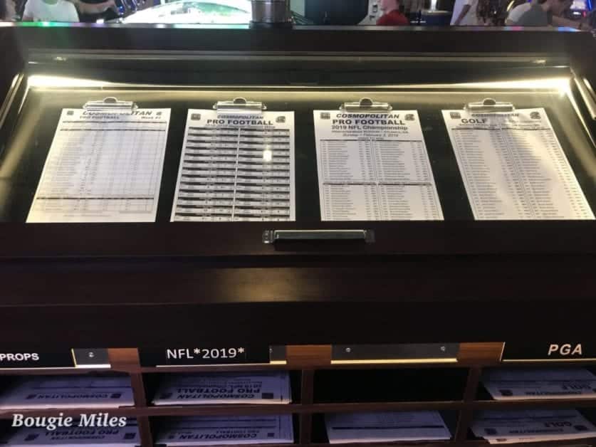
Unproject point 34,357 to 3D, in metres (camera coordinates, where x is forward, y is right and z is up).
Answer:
(0.88, -0.47, -0.24)

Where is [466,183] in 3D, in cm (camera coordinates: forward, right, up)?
(108, 37, 9)

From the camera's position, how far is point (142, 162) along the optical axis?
3.54 ft

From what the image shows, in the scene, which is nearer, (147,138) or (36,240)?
(36,240)

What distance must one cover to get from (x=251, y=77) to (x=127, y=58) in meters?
0.30

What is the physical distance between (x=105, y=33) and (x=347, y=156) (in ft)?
2.15

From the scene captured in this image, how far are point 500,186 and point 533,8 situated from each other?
2.40 meters

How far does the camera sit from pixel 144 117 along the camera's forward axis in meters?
1.16

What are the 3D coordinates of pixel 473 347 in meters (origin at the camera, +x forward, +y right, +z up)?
(0.90, 0.32, -0.23)

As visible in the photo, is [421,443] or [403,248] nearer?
[403,248]

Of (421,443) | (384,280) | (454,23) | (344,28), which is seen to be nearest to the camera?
(384,280)

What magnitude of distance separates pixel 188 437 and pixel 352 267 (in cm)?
52

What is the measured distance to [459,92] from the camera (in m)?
1.24

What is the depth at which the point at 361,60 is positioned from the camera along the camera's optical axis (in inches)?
47.1

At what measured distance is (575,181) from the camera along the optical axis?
1.07 meters

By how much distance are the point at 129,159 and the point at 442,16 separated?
7.11 feet

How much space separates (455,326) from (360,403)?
0.85 ft

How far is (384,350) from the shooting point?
2.92ft

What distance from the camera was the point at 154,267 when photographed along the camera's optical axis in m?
0.85

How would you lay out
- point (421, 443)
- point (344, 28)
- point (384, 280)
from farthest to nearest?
point (344, 28) → point (421, 443) → point (384, 280)

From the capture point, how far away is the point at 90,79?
1170 millimetres

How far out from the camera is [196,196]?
1031mm

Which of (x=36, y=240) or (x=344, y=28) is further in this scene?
(x=344, y=28)
